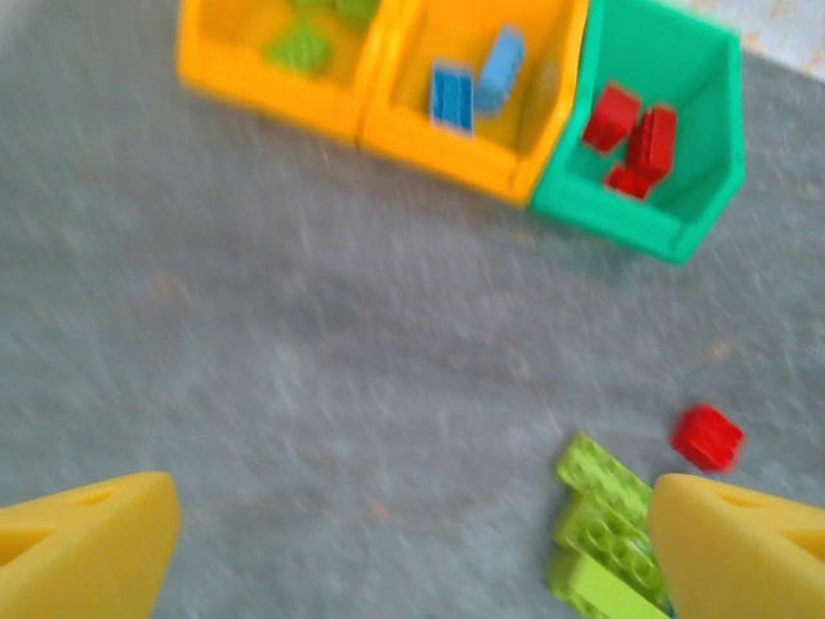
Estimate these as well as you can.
Q1. If the wrist camera were remounted upside down, on which side of the lime green studded plastic brick at (588, 470) would the gripper show up in its photos, left or right?
A1. right

Q2. If objects were handed over in order from the top of the image to the bottom, which of the lime green studded plastic brick at (588, 470) or the small blue lego at (508, 52) would be handed over first?
A2. the small blue lego

